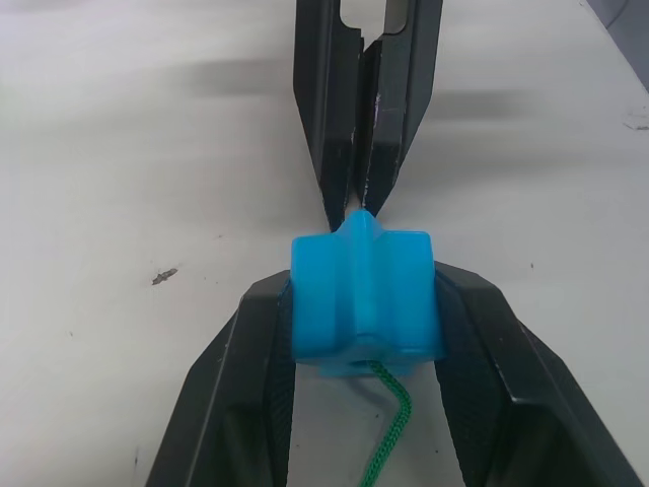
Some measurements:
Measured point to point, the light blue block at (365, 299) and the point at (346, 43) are 6 cm apart.
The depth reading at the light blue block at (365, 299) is 8 cm.
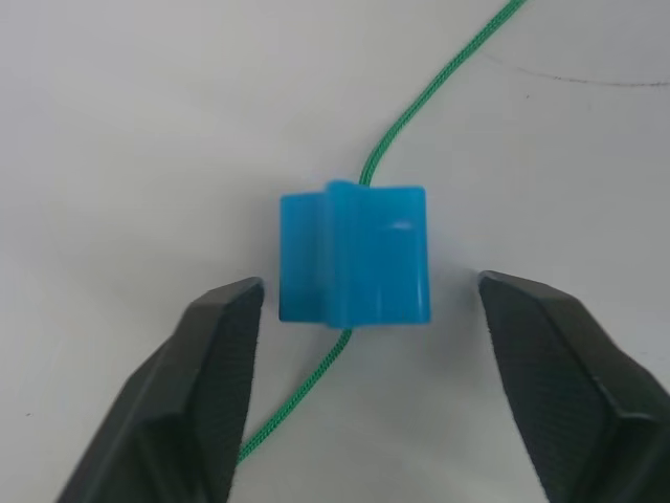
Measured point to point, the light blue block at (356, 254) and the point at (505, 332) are 4 cm apart.
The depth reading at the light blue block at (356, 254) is 9 cm.
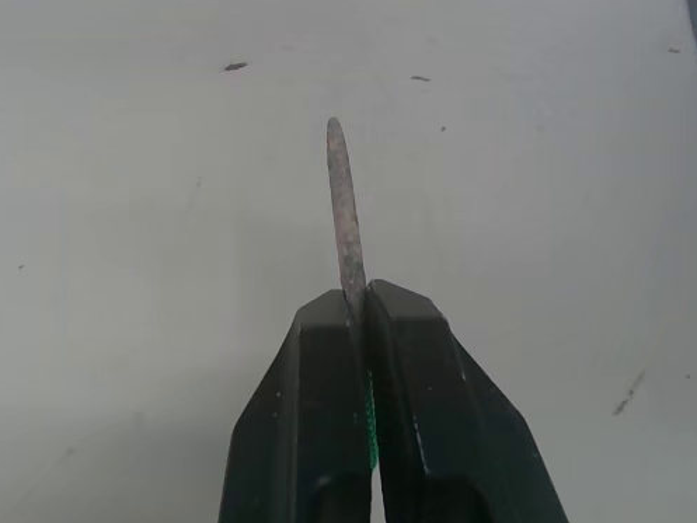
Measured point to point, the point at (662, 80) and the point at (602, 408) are 12 cm apart.
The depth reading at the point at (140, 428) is 12 cm.
